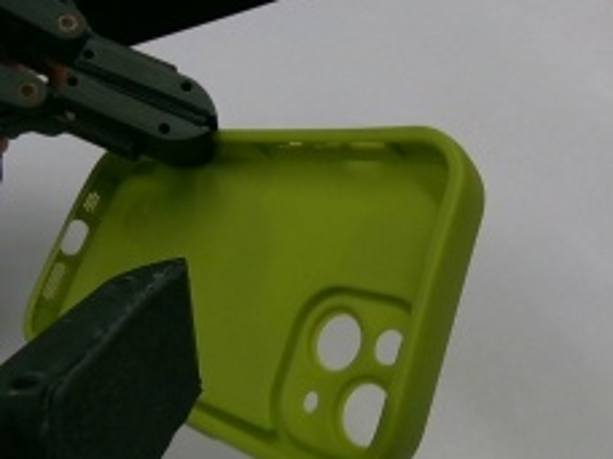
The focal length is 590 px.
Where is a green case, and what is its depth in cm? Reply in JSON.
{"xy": [318, 226], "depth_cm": 14.3}
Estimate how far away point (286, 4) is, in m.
0.540
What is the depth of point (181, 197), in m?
0.180
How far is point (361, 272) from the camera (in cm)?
13.1
